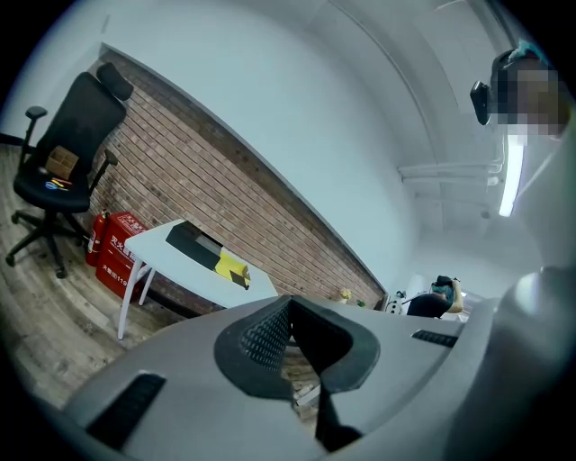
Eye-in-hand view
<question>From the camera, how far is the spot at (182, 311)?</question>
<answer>854 mm</answer>
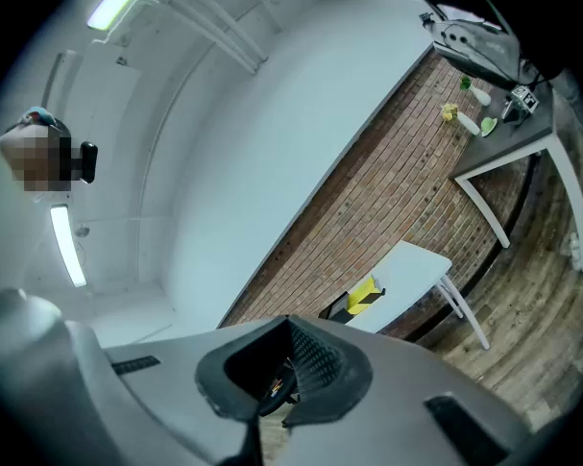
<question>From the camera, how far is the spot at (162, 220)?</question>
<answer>1717 mm</answer>
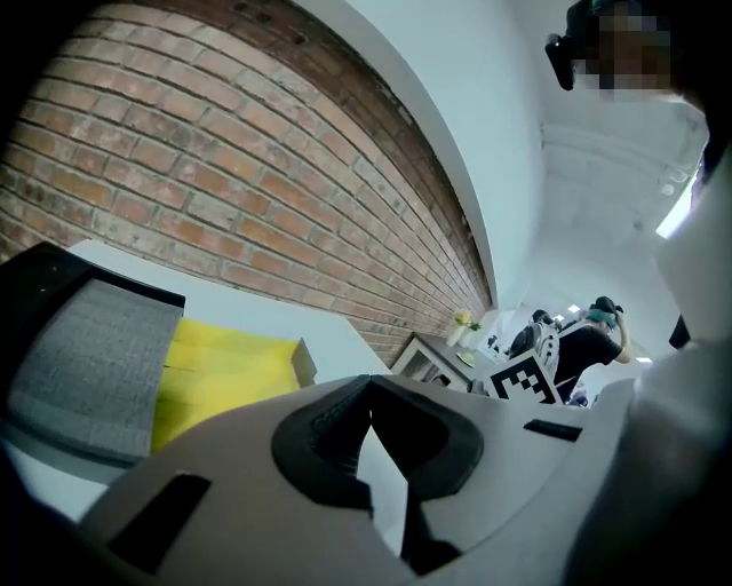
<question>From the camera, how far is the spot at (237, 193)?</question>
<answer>291 mm</answer>
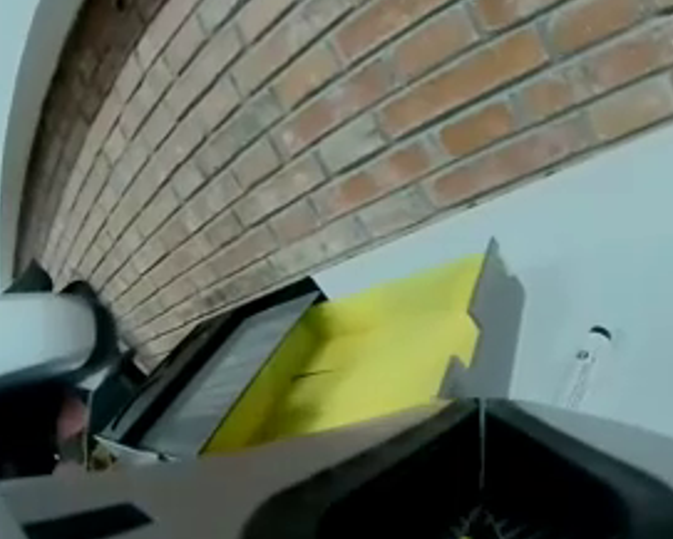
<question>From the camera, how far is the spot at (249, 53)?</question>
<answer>528 mm</answer>
